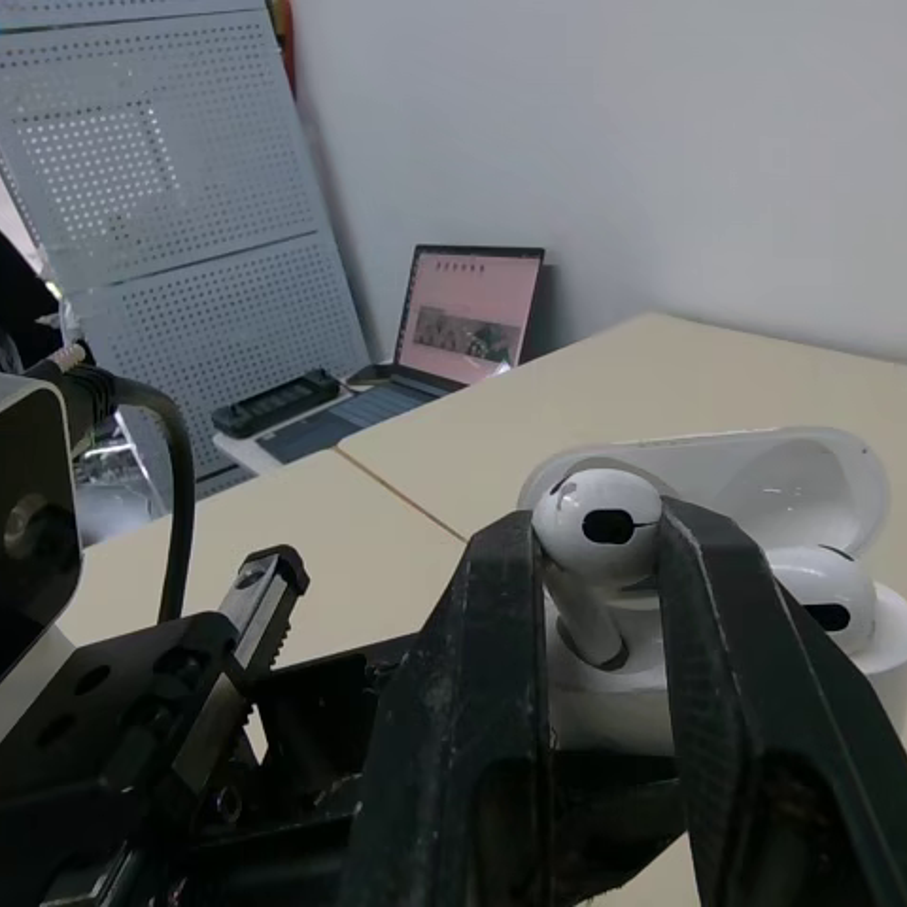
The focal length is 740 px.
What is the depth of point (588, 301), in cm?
92.6
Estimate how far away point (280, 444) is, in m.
1.042
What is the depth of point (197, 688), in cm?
12.0
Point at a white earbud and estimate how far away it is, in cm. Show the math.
Pixel: (598, 520)
Opposite edges: (597, 469), (597, 666)
Apparent size = 666 - 469 = 197 px
Actual size: about 2.7 cm
Distance = focal length * actual size / apparent size = 740 * 2.7 / 197 = 10.1 cm
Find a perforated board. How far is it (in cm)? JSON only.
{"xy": [136, 210], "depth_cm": 115.5}
